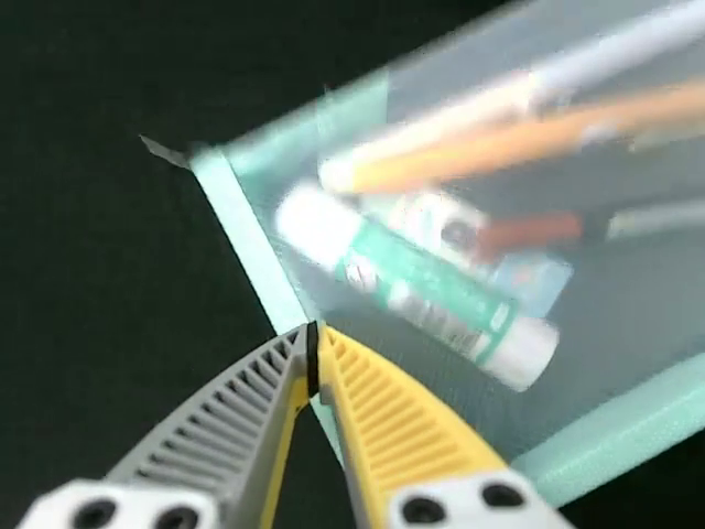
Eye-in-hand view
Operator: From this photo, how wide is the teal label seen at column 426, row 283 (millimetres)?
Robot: 20 mm
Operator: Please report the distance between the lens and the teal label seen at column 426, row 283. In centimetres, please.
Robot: 14.8 cm
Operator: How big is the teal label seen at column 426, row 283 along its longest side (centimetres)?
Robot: 5.2 cm
